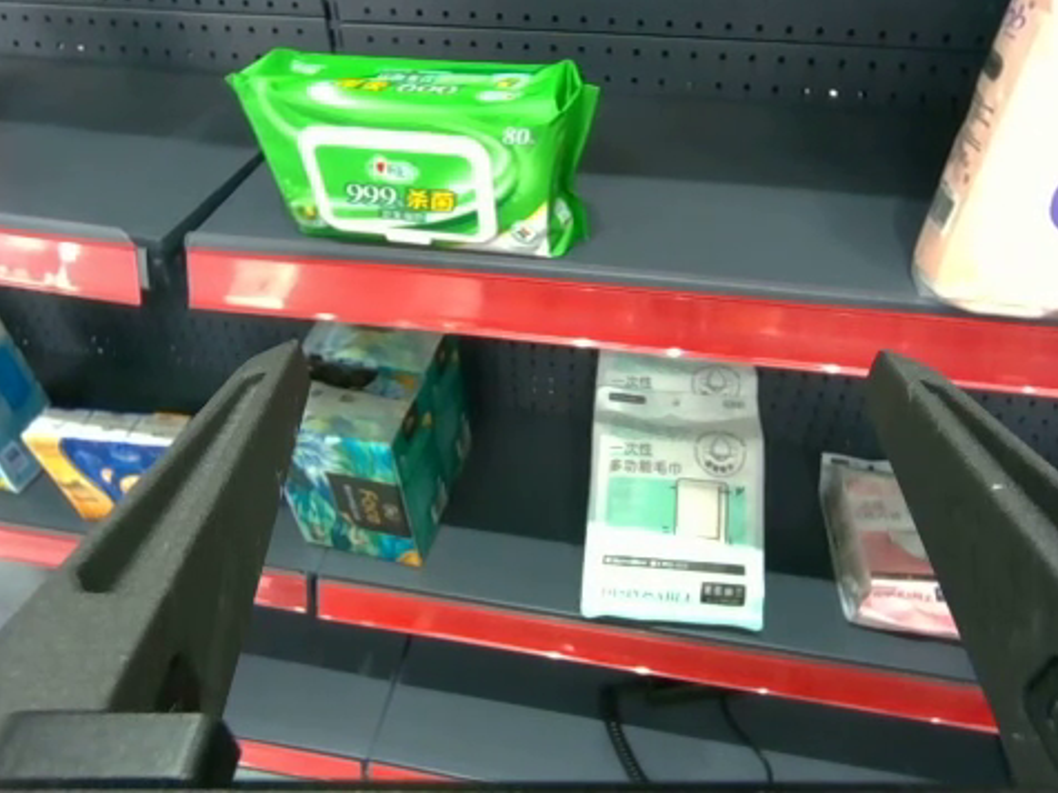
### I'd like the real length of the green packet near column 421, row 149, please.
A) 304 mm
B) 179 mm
B) 179 mm

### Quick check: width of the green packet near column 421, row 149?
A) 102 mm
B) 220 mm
A) 102 mm

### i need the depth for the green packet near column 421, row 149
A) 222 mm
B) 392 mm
B) 392 mm

